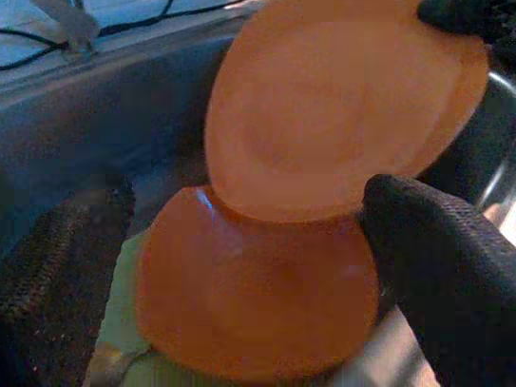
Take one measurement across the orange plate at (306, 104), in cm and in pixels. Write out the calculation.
Physical span ≈ 22.2 cm
Edges: (210, 104), (477, 104)
Span in pixels = 477 - 210 = 267 px
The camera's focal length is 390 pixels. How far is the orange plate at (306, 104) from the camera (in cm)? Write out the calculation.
Depth = focal length * physical span / span in pixels = 390 * 22.2 / 267 = 32.4 cm
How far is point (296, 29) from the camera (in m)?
0.37
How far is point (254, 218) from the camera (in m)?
0.30
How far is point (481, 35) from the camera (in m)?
0.26
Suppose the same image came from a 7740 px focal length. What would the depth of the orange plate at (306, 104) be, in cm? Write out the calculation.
Depth = focal length * physical span / span in pixels = 7740 * 22.2 / 267 = 643.6 cm
